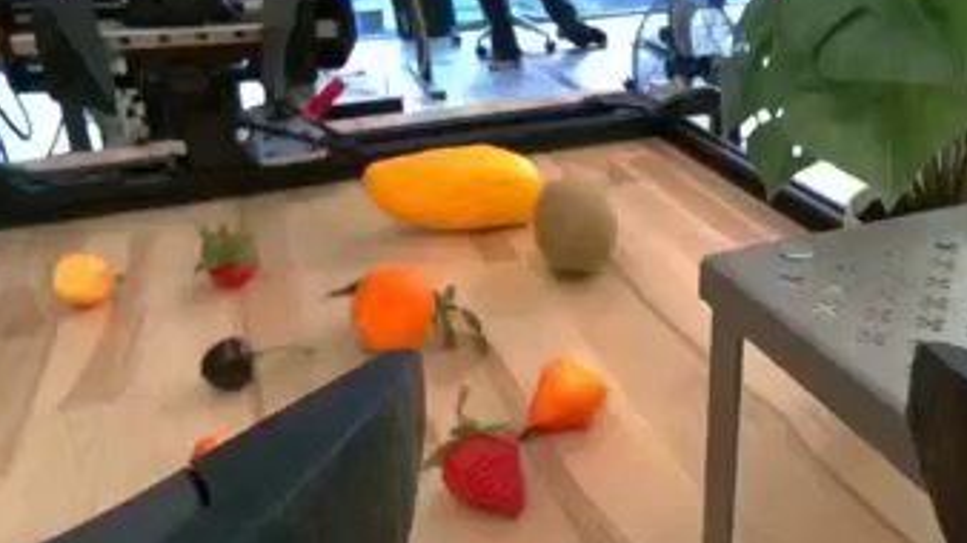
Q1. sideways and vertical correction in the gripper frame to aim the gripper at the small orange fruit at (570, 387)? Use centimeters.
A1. left by 2.4 and down by 14.6

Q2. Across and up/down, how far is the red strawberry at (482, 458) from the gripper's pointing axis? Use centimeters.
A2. left by 5.7 and down by 14.8

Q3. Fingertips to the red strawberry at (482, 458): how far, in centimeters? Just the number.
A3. 26.2

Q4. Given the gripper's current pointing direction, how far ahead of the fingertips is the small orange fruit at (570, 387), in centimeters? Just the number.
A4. 26.0

